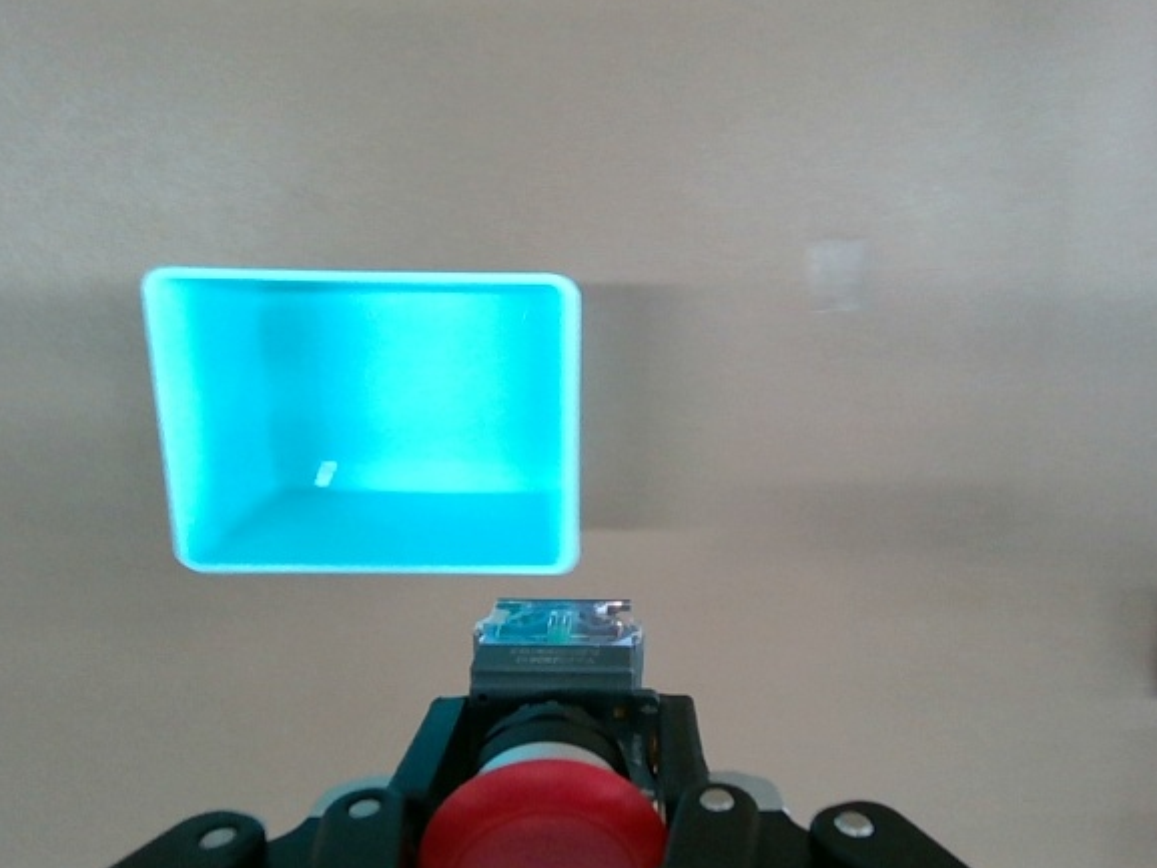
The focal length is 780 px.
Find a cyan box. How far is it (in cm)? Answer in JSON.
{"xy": [363, 423], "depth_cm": 34.3}
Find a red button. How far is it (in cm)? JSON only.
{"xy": [544, 846], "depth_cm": 11.3}
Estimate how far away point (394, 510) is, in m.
0.334
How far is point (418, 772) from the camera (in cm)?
12.9
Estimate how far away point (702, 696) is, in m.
0.382
